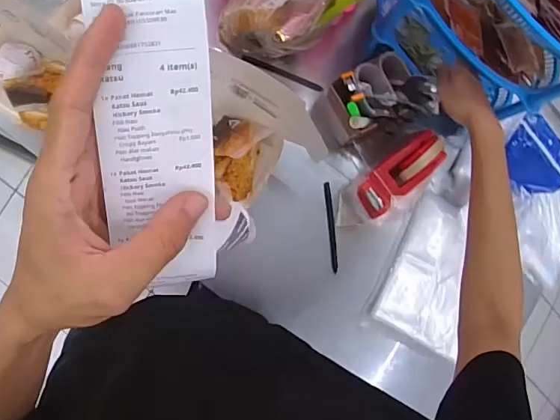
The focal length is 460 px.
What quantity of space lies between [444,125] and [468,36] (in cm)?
23.8

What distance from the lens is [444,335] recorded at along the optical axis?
2.417ft

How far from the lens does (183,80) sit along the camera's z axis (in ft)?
0.666

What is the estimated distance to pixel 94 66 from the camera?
7.01 inches

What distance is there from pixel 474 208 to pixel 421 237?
217 millimetres

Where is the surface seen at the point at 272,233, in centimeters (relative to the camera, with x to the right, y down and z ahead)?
(-1.1, 3.5, 69.7)

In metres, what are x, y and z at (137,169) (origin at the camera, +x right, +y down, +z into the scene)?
(-0.069, -0.020, 0.214)

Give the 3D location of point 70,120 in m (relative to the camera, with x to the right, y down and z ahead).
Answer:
(-0.087, -0.039, 0.178)

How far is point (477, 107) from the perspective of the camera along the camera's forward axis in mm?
554

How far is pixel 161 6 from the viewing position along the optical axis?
18.7cm

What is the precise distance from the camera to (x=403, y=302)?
0.722m

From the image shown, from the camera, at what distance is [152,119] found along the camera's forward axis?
20.6cm

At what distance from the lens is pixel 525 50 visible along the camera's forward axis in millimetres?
604

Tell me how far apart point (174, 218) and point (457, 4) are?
580 mm

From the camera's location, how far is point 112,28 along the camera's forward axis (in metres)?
0.177
